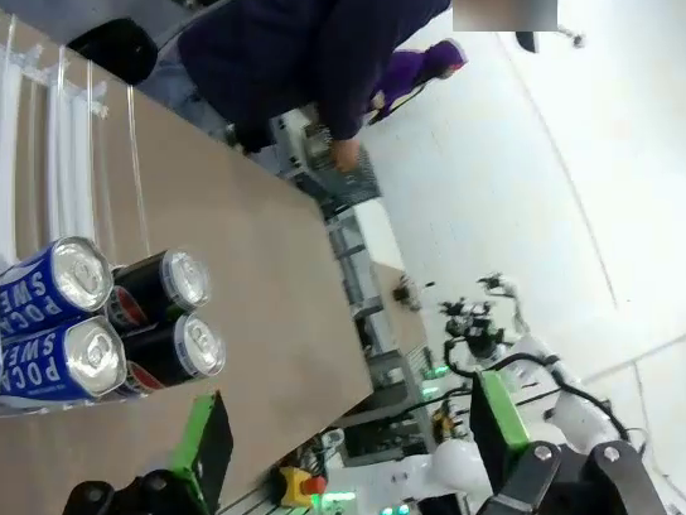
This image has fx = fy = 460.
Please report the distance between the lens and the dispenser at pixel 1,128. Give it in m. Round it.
0.4
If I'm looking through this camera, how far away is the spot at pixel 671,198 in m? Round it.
3.5
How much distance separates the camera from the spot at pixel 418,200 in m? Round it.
4.3
